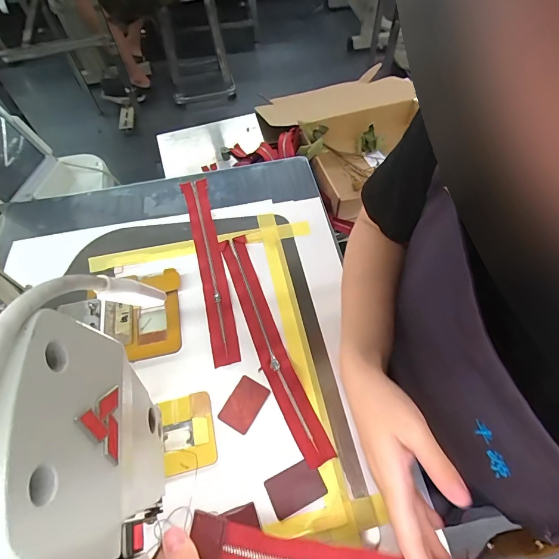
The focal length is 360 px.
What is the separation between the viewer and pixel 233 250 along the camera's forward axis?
1.577 feet

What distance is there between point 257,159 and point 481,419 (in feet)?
2.583

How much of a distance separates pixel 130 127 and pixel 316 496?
235.0 centimetres

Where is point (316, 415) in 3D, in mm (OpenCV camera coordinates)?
(39, 141, 372)

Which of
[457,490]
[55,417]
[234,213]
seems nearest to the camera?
[55,417]

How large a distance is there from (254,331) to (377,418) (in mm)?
184

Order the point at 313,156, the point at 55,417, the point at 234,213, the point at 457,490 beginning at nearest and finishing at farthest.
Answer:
the point at 55,417, the point at 457,490, the point at 234,213, the point at 313,156

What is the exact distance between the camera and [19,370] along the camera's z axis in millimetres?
137

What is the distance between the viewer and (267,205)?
518mm

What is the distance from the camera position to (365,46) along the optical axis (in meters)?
2.103

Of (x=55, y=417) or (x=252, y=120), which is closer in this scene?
(x=55, y=417)

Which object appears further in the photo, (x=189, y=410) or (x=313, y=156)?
(x=313, y=156)

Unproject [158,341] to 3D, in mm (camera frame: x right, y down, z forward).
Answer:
(-140, 72, 415)

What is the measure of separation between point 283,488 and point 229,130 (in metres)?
0.954

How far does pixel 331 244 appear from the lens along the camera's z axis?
483mm

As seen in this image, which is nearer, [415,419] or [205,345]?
[415,419]

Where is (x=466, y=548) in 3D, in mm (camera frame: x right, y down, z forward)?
(172, 246, 327)

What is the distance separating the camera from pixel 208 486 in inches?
13.30

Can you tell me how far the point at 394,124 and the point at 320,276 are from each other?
71.7cm

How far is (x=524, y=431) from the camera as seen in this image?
22.9 cm

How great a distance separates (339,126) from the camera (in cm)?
91.8

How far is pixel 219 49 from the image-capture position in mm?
2260

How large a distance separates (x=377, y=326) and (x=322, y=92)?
105.7cm
